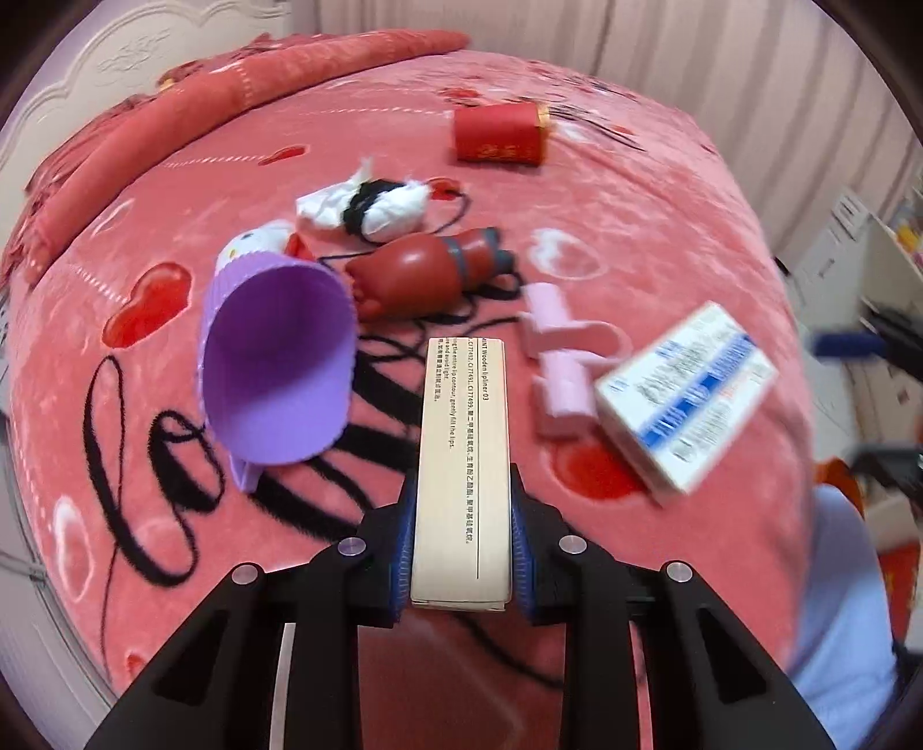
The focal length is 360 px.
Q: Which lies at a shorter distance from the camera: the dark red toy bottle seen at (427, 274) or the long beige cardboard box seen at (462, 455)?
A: It's the long beige cardboard box.
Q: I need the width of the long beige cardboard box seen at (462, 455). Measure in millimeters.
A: 27 mm wide.
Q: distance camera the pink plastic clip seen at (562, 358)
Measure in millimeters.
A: The pink plastic clip seen at (562, 358) sits about 138 mm away.
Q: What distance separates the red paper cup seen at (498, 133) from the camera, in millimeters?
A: Close to 234 mm.
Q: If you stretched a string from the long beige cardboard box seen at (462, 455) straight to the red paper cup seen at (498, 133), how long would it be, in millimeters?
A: 270 mm
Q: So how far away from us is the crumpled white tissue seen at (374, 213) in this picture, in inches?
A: That's 6.7 in.
